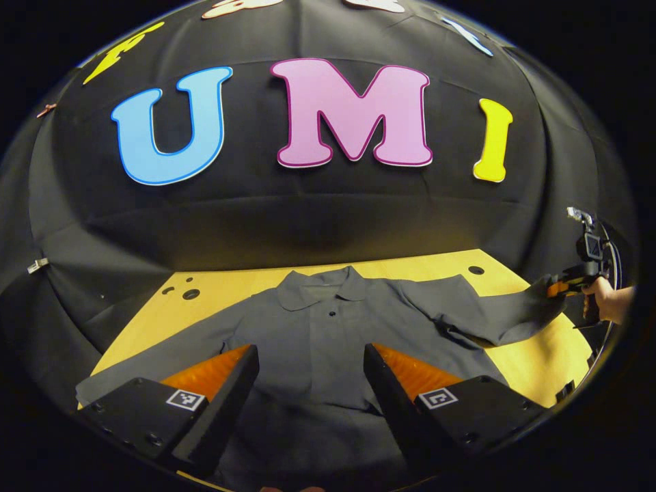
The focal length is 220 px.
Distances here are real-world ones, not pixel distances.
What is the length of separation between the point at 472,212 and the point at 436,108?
1.195 feet

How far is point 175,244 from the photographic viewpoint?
0.516 m

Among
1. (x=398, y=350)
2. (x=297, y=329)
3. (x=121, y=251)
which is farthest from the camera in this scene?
(x=121, y=251)

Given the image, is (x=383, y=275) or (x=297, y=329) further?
(x=383, y=275)

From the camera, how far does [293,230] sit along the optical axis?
1.783ft

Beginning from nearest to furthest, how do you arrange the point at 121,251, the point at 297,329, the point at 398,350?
the point at 398,350 → the point at 297,329 → the point at 121,251

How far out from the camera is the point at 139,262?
0.519 metres

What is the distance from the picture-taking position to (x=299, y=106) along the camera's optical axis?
365mm

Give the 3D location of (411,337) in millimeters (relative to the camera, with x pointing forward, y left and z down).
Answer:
(353, -157, 189)

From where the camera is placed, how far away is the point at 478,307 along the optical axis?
336 millimetres

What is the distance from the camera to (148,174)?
37.1 cm

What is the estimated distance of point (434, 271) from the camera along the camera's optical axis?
1.861 ft

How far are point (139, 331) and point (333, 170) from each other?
63.2 cm

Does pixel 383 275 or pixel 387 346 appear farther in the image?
pixel 383 275

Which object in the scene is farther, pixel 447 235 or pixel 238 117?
pixel 447 235

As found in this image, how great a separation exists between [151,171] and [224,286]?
1.304ft

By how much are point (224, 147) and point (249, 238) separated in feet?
0.882

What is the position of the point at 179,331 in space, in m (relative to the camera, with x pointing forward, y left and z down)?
(0.359, 0.317, 0.209)

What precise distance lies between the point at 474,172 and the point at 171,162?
2.569ft

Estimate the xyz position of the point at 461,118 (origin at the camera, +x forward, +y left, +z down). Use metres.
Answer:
(0.397, -0.358, -0.376)

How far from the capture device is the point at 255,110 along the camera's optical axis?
0.357 meters

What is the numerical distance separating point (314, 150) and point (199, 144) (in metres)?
0.256

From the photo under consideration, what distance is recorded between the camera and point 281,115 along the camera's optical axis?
37.3 cm
